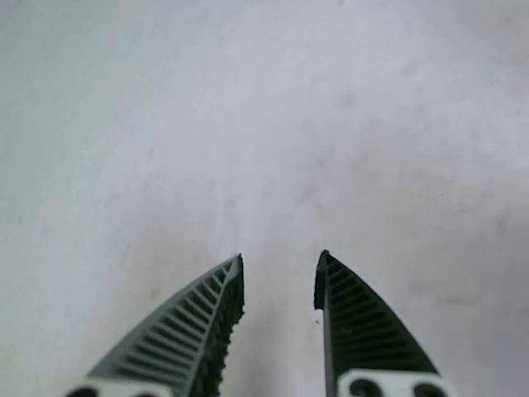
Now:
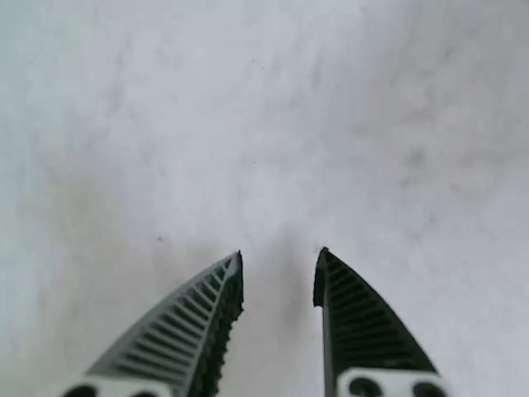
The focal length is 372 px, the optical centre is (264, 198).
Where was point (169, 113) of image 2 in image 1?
[350, 216]
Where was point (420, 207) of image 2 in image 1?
out of view
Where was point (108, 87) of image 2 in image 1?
[301, 179]
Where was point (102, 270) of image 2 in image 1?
[253, 333]
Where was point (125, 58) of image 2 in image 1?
[322, 161]
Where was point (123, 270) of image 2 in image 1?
[272, 340]
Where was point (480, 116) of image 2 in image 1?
out of view
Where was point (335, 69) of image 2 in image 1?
[521, 224]
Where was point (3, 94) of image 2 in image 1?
[212, 160]
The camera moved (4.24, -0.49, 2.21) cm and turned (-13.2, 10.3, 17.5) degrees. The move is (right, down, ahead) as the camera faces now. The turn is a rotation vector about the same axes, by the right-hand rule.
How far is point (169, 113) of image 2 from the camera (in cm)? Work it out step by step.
Match in image 1: (350, 216)
Lens distortion: small
Without the rotation = (350, 216) rotated by (13.2, -10.3, -17.5) degrees = (272, 115)
Disparity in x = 272 − 169 = 103 px
Pixels from centre = 272 − 264 = 8 px
Depth = (focal length × move right − pixels from centre × move ahead) ÷ disparity = (372 × 4.24 − 8 × 2.21) ÷ 103 = (1577.28 − 17.68) ÷ 103 = 1559.6 ÷ 103 = 15.1 cm
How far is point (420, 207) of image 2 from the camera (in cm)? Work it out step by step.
Match in image 1: out of view, so can't triangulate
Depth ≈ 12.8 cm
